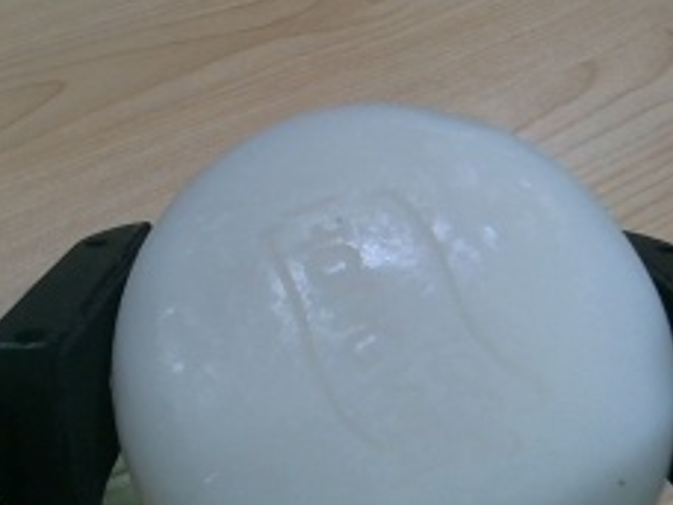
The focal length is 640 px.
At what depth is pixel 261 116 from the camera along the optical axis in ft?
0.61

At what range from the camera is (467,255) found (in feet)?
0.23

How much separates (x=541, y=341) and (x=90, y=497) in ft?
0.17

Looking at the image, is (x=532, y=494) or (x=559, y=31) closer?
(x=532, y=494)

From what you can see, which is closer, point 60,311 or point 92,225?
point 60,311

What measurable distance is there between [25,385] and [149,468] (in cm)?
1.5

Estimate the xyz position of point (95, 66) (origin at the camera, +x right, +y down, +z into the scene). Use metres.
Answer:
(-0.073, -0.056, 0.187)

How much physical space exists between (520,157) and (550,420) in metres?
0.03

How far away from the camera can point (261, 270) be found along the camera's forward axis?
70 mm

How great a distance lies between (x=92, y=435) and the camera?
0.236ft

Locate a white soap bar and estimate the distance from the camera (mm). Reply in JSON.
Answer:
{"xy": [391, 349], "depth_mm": 67}

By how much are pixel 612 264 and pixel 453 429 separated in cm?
2.7

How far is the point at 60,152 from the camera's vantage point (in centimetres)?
17.5

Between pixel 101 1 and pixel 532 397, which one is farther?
pixel 101 1

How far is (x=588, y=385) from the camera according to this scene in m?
0.07

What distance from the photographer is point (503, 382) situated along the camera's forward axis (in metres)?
0.07

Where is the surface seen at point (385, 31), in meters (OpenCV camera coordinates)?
(0.015, -0.070, 0.201)

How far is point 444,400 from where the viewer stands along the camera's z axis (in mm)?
66
